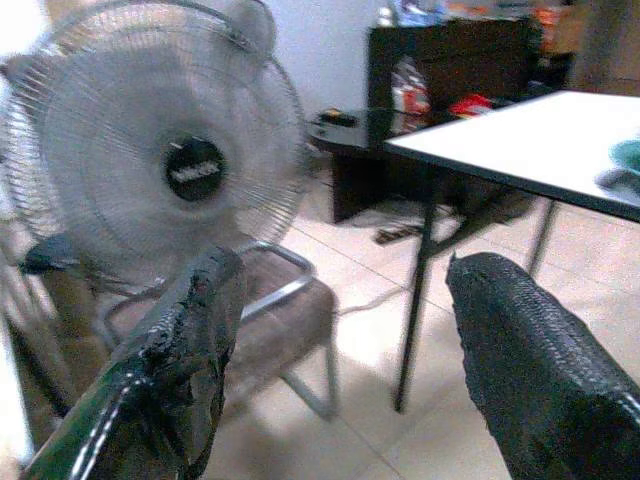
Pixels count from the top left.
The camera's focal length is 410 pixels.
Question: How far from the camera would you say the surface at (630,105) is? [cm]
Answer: 85.1 cm.

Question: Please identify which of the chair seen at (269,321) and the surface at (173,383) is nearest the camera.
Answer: The surface at (173,383).

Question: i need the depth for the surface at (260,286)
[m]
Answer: 0.742 m.

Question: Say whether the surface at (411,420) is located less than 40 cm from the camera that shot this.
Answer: Nope.

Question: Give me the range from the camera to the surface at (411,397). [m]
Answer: 0.954 m.

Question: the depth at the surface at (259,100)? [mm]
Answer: 560 mm.

